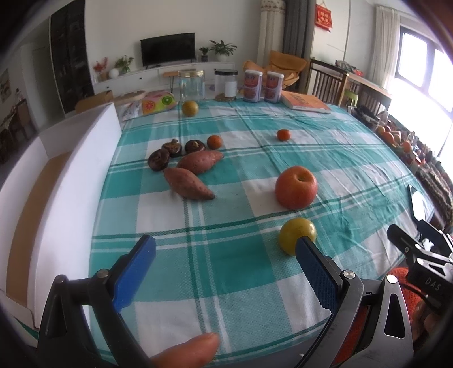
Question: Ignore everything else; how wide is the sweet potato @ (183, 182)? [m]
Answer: 0.038 m

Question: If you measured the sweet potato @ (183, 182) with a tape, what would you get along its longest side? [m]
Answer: 0.082 m

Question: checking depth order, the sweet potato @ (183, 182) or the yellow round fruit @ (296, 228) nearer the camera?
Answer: the yellow round fruit

